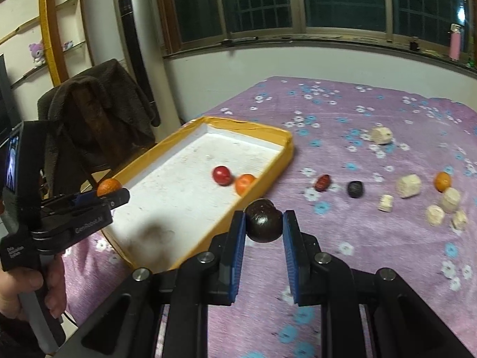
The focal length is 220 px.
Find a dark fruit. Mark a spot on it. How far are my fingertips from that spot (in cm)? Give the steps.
Where the fingertips would meet: at (263, 222), depth ≈ 12.9 cm
Dark fruit: at (264, 220), depth ≈ 11.0 cm
Ahead = object depth - fingertip depth = 11.0 - 12.9 = -1.9 cm
Right of the fingertips ≈ 0.0 cm
Down from the fingertips ≈ -0.7 cm
Total distance = √(ahead² + right² + down²) = √((-1.9)² + 0.0² + (-0.7)²) = 2.0 cm
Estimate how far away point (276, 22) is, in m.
1.363
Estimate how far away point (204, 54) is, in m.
1.579
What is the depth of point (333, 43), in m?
1.105
